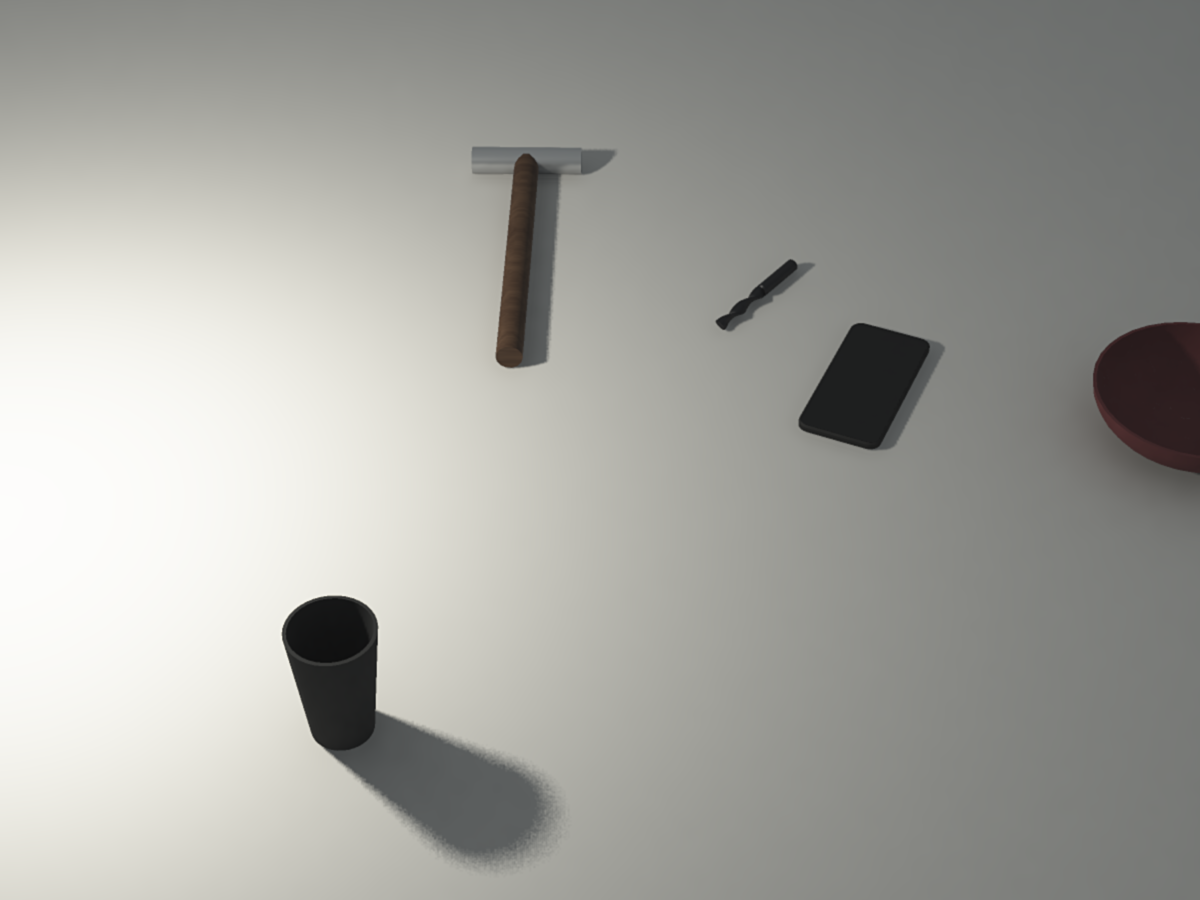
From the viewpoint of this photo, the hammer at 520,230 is 2.12 m away.
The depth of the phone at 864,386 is 1.98 m.
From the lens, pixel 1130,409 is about 1.95 m away.
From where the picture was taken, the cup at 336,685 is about 1.62 m away.
